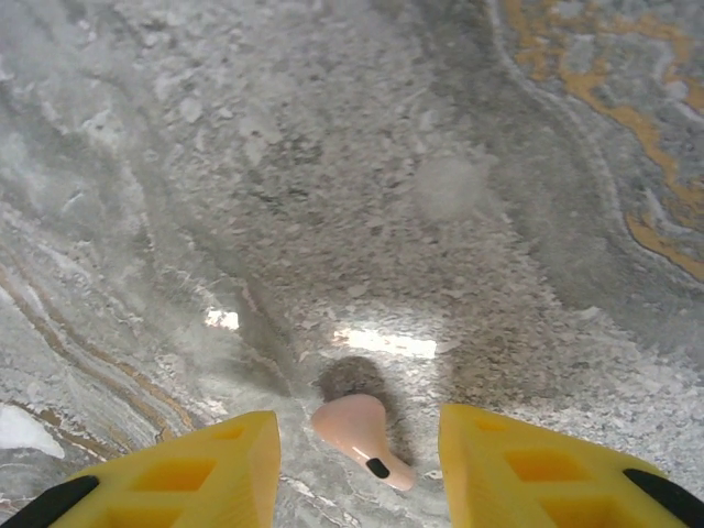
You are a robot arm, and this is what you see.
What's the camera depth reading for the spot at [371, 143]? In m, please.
0.076 metres, roughly.

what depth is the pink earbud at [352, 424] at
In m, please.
Looks like 0.094 metres.

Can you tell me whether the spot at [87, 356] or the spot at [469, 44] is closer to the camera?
The spot at [469, 44] is the nearer one.

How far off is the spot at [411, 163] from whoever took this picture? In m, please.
The camera is 0.077 metres from the spot at [411, 163].

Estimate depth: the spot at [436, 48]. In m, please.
That's 0.069 metres.

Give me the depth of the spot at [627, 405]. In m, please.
It's about 0.095 metres away.

